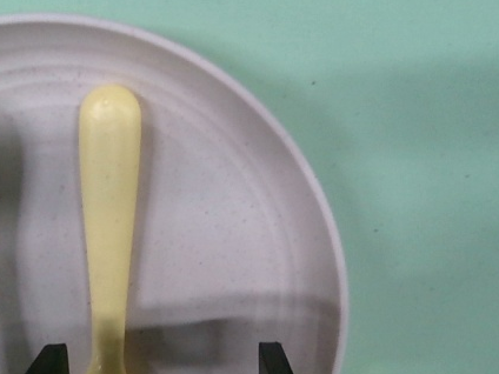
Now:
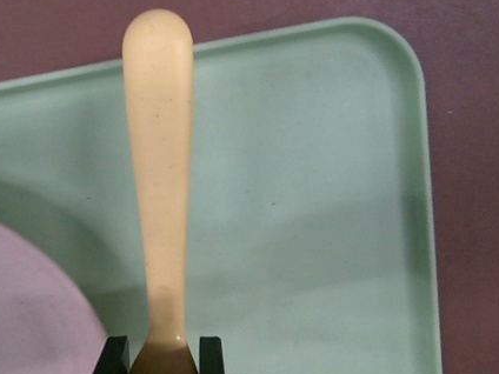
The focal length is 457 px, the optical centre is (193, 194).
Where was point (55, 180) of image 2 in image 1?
[275, 54]
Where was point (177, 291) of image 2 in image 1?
moved
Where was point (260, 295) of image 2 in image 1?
out of view
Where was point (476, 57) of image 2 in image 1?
out of view
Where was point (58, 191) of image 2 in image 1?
[275, 69]
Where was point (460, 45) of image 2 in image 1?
out of view
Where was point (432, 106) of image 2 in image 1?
out of view
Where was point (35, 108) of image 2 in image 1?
out of view
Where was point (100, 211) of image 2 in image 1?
[325, 101]
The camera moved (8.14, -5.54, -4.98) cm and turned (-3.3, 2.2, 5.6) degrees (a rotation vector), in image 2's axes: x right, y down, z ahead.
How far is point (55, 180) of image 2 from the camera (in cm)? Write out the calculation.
Same point in image 1: (275, 54)
Lens distortion: small
With the camera's turn undone = (275, 54) rotated by (3.3, -2.2, -5.6) degrees = (243, 19)
Disparity in x = 243 - 55 = 188 px
Pixels from centre = 243 - 193 = 50 px
Depth = (focal length · move right - pixels from centre · move ahead) / disparity = (457 · 8.14 - 50 · (-4.98)) / 188 = (3719.98 - (-249)) / 188 = 3968.98 / 188 = 21.1 cm
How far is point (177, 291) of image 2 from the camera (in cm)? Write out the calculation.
Same point in image 1: it moved, so can't triangulate
Depth ≈ 14.1 cm
